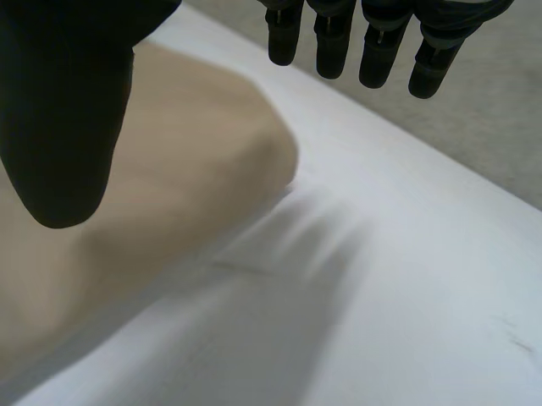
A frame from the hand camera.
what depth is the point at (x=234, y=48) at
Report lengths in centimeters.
61.7 centimeters

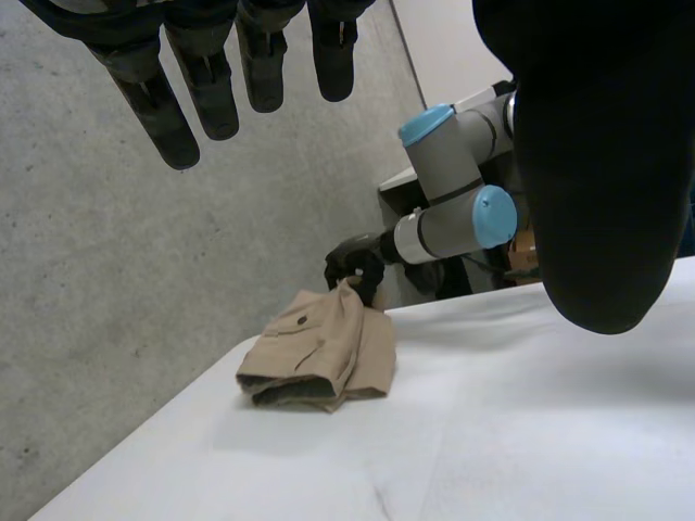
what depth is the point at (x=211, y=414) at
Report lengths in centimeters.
64.4 centimeters

